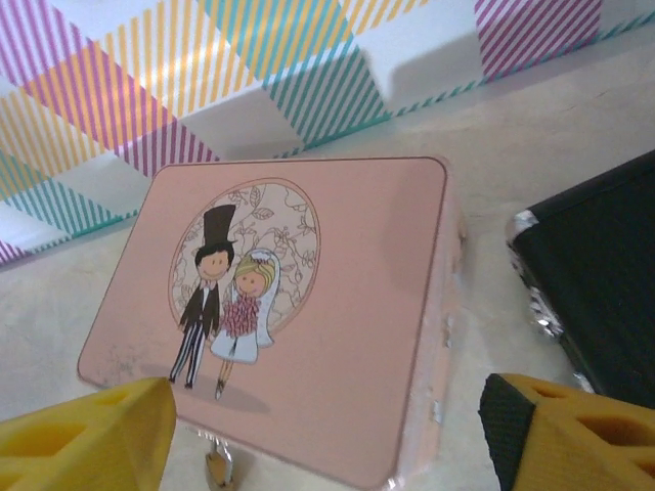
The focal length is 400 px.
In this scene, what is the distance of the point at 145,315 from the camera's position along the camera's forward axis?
0.913 ft

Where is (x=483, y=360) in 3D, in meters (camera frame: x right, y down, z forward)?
(0.103, 0.073, 0.256)

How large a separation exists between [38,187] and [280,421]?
402 millimetres

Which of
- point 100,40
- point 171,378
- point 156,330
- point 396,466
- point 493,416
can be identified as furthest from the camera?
point 100,40

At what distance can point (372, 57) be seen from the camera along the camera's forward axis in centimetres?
32.5

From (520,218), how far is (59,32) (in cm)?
33.6

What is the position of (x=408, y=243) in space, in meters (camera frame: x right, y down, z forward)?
(0.046, -0.002, 0.216)

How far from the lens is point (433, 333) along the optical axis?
207 millimetres

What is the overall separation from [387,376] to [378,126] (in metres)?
0.26

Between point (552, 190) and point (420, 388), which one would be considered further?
point (552, 190)

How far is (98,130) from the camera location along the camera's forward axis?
0.37 metres

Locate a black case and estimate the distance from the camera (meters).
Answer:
[605,276], 0.186 meters

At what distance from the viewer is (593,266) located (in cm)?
19.0

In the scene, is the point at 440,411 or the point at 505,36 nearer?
the point at 440,411

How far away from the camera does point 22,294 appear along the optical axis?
507mm

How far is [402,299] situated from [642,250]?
0.11 m

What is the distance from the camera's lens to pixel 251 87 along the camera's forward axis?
342mm

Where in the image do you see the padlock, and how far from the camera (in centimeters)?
(218, 467), 28.5 centimeters

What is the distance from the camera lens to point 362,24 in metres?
0.30
